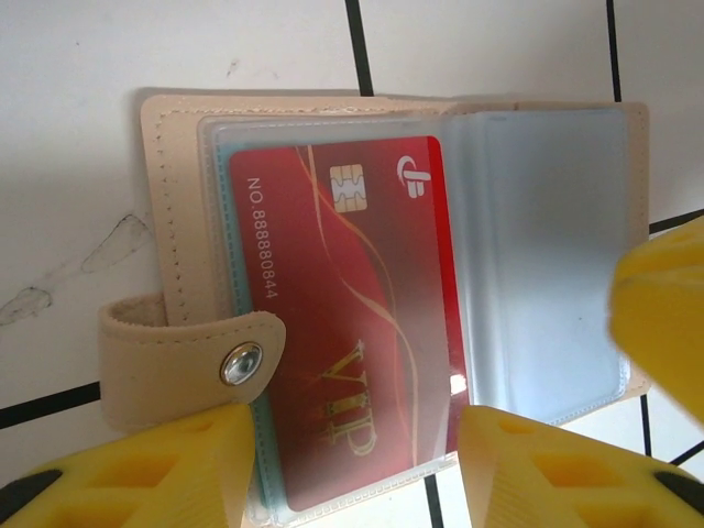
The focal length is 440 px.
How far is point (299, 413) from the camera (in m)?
0.10
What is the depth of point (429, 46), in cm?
11.9
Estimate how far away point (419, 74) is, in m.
0.12
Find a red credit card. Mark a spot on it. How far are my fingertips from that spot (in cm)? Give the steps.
Where the fingertips would meet: at (356, 425), depth ≈ 9.4 cm
Red credit card: at (345, 222), depth ≈ 10.4 cm
Forward = object depth - fingertip depth = 10.4 - 9.4 = 1.0 cm
Right of the fingertips ≈ -0.2 cm
Down from the fingertips ≈ -4.5 cm
Distance = √(forward² + right² + down²) = √(1.0² + (-0.2)² + (-4.5)²) = 4.6 cm
